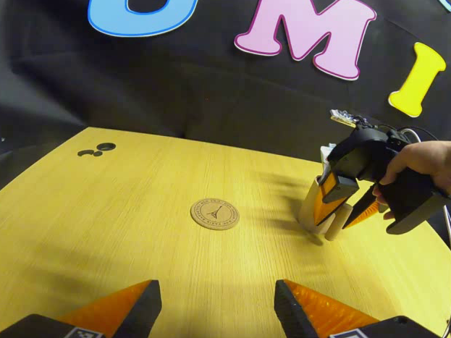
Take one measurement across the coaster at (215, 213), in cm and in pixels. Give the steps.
Physical span: about 9.3 cm
Opposite edges: (189, 211), (239, 217)
Span in pixels = sqrt((239 - 189)^2 + (217 - 211)^2) = 50 px
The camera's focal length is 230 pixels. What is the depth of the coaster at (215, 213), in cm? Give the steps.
Distance from the camera = focal length * physical span / span in pixels = 230 * 9.3 / 50 = 42.8 cm
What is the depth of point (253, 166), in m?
0.628
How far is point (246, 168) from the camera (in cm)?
60.9
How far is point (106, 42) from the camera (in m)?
0.452
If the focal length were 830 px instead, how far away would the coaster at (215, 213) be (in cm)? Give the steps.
Distance from the camera = focal length * physical span / span in pixels = 830 * 9.3 / 50 = 154.4 cm
